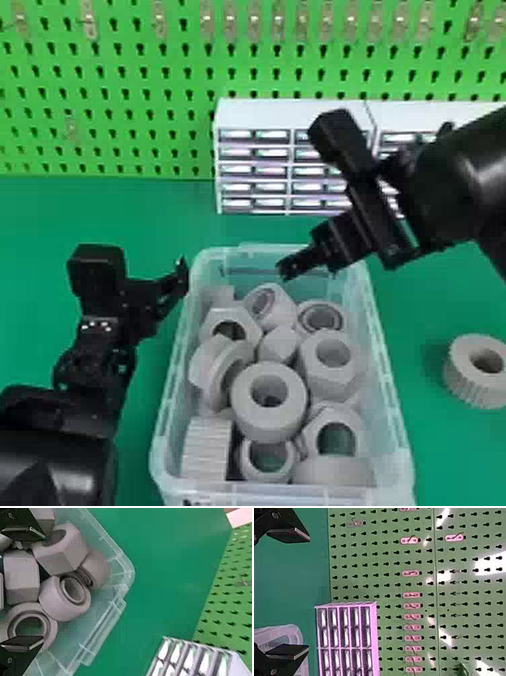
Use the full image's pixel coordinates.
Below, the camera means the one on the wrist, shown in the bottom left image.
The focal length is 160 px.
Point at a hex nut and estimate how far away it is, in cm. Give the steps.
Position in the image: (66, 554)
Edges: (42, 566), (81, 536)
Size in the image = sqrt((81 - 42)^2 + (566 - 536)^2) = 49 px
Actual size: about 8.4 cm
Distance = focal length * actual size / size in the image = 160 * 8.4 / 49 = 27.4 cm
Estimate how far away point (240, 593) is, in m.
0.647
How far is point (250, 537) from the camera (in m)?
0.806
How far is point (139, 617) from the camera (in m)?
0.516
